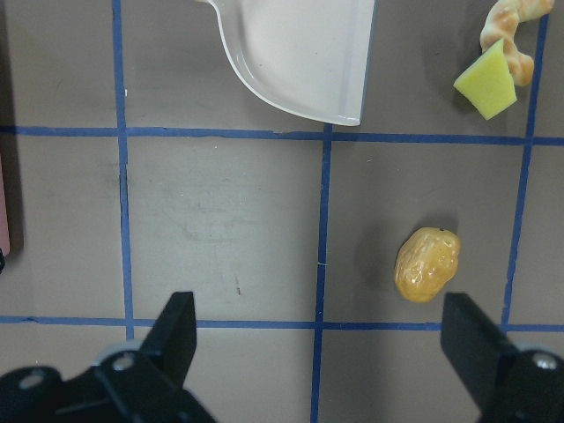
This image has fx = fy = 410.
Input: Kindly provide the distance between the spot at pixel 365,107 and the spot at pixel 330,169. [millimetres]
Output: 83mm
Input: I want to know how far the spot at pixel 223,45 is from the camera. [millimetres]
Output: 467mm
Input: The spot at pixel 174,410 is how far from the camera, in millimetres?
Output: 83mm
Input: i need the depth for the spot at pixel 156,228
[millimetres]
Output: 485mm
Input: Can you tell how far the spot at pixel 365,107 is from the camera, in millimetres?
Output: 480mm
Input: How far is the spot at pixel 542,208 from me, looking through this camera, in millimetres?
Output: 500mm
